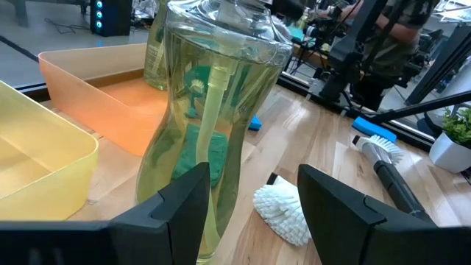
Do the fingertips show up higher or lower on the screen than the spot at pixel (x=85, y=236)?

Higher

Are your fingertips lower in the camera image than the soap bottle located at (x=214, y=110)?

Yes

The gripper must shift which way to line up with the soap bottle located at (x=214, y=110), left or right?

Left

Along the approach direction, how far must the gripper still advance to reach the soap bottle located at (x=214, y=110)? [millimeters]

14mm

